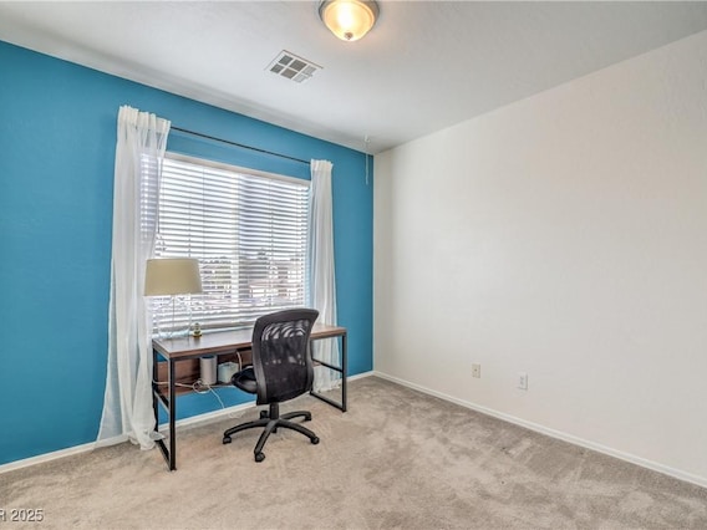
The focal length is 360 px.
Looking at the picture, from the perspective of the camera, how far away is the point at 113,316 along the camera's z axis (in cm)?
254

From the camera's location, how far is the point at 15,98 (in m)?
2.31

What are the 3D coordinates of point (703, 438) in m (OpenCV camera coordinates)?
(2.03, 1.00, 1.97)

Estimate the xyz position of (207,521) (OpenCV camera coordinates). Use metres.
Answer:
(-0.71, 1.26, 1.80)

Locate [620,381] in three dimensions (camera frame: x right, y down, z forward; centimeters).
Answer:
(178, 77, 230)

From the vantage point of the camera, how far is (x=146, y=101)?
2.75 meters

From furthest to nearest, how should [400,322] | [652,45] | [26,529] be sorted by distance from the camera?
[400,322] → [652,45] → [26,529]

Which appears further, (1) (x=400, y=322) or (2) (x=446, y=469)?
(1) (x=400, y=322)

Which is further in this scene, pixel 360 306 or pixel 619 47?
pixel 360 306

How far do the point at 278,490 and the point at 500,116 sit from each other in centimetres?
319

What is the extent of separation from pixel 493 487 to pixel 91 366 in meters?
2.70

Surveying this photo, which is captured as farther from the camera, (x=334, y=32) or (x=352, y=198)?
(x=352, y=198)

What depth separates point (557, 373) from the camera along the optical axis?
2627mm

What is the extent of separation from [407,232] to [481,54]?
6.28ft

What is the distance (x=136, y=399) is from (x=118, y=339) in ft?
1.47

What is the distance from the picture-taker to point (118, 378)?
100 inches

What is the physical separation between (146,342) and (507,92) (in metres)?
3.26

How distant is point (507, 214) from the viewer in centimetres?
297

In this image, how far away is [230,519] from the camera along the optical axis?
1812mm

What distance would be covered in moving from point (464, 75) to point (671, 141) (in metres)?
1.36

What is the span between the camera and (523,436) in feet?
8.67

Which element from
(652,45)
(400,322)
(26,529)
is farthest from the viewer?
(400,322)

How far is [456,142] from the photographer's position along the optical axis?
3.36m
